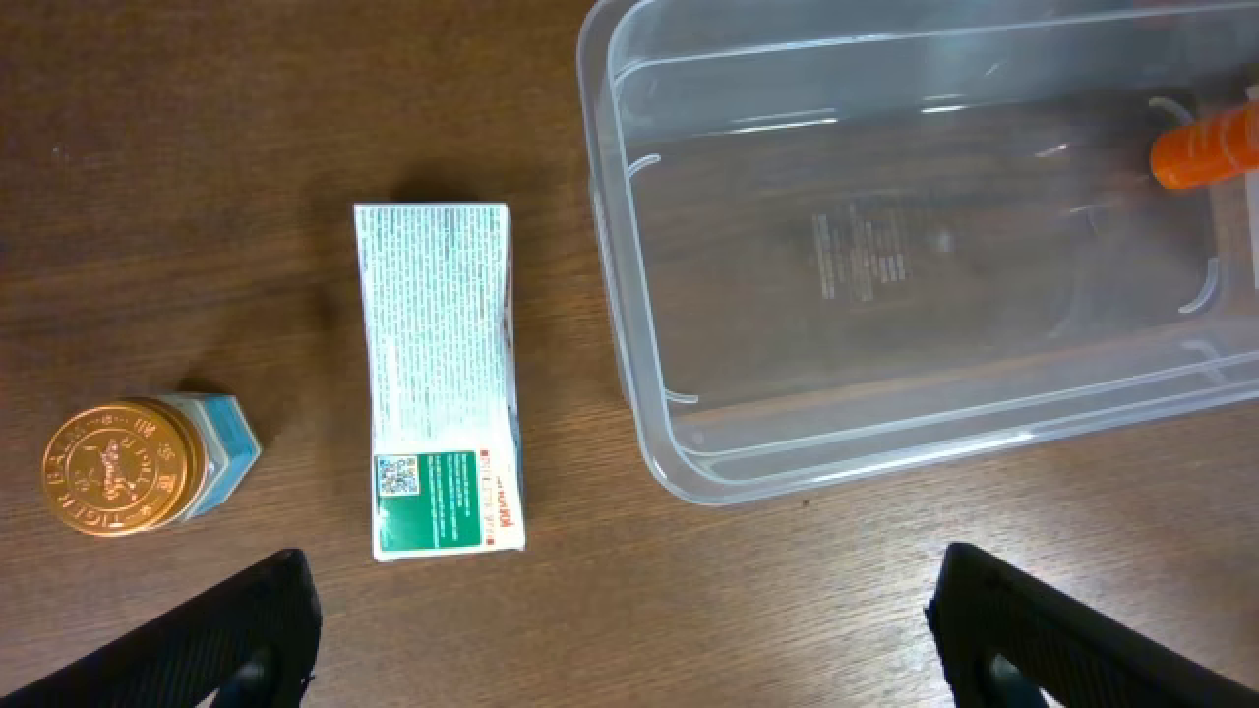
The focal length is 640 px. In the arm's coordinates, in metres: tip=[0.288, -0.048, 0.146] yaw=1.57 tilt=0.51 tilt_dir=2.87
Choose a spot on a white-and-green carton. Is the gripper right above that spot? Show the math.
White-and-green carton: at (435, 246)
Where the gripper would land: (570, 454)
Gap right in the picture ~ -0.048 m
Gap up in the picture ~ 0.074 m
Picture right, in the arm's axes = (cos(yaw), sin(yaw)) = (cos(1.57), sin(1.57)) = (0.001, 1.000)
Picture up, in the arm's axes = (-sin(yaw), cos(yaw)) = (-1.000, 0.001)
Move = gap right * picture right + gap up * picture up = -0.048 * (0.001, 1.000) + 0.074 * (-1.000, 0.001) = (-0.074, -0.048) m
Goal = tip + move = (0.288, -0.048) + (-0.074, -0.048) = (0.214, -0.096) m
Distance to move = sqrt((-0.074)**2 + (-0.048)**2) = 0.088 m
Lined up (within 0.02 m)? 0.088 >= 0.02, so no
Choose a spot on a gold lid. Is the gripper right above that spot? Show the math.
Gold lid: at (124, 455)
Where the gripper would land: (570, 454)
Gap right in the picture ~ -0.129 m
Gap up in the picture ~ 0.007 m
Picture right, in the arm's axes = (cos(yaw), sin(yaw)) = (cos(1.57), sin(1.57)) = (0.001, 1.000)
Picture up, in the arm's axes = (-sin(yaw), cos(yaw)) = (-1.000, 0.001)
Move = gap right * picture right + gap up * picture up = -0.129 * (0.001, 1.000) + 0.007 * (-1.000, 0.001) = (-0.007, -0.129) m
Goal = tip + move = (0.288, -0.048) + (-0.007, -0.129) = (0.281, -0.177) m
Distance to move = sqrt((-0.007)**2 + (-0.129)**2) = 0.129 m
Lined up (within 0.02 m)? 0.129 >= 0.02, so no
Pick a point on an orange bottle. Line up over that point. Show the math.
Orange bottle: at (1204, 154)
Where the gripper would land: (570, 454)
Gap right in the picture ~ 0.270 m
Gap up in the picture ~ 0.129 m
Picture right, in the arm's axes = (cos(yaw), sin(yaw)) = (cos(1.57), sin(1.57)) = (0.001, 1.000)
Picture up, in the arm's axes = (-sin(yaw), cos(yaw)) = (-1.000, 0.001)
Move = gap right * picture right + gap up * picture up = 0.270 * (0.001, 1.000) + 0.129 * (-1.000, 0.001) = (-0.129, 0.270) m
Goal = tip + move = (0.288, -0.048) + (-0.129, 0.270) = (0.159, 0.222) m
Distance to move = sqrt((-0.129)**2 + 0.270**2) = 0.299 m
Lined up before moving (within 0.02 m)? 0.299 >= 0.02, so no
